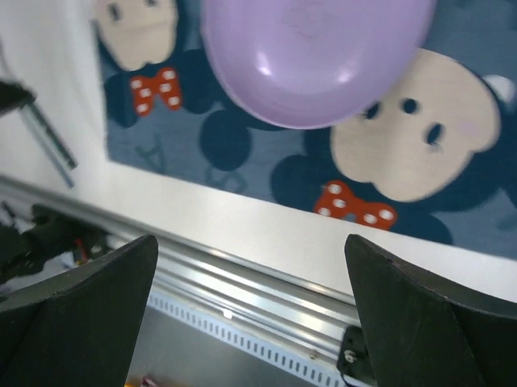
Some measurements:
1. How far forward of the tool tip is the placemat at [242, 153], along the tool axis in cm? A rough figure will do.
19 centimetres
2. How big is the gap between the gripper tips and the purple plate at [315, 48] in cm? A rough figure will do.
22 centimetres
